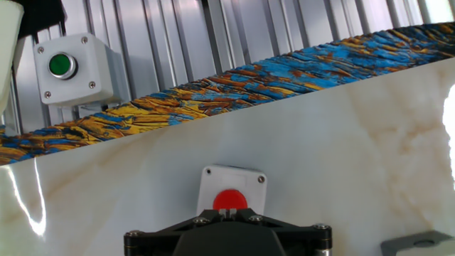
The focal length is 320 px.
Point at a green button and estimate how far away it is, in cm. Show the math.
Pixel: (59, 62)
Endpoints: (49, 64), (70, 64)
Span in the image = 70 − 49 = 21 px
Actual span ≈ 2.4 cm
Distance = focal length × actual span ÷ span in the image = 320 × 2.4 ÷ 21 = 36.6 cm
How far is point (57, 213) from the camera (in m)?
0.424
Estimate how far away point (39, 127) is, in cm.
43.5
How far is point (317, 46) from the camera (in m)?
0.426
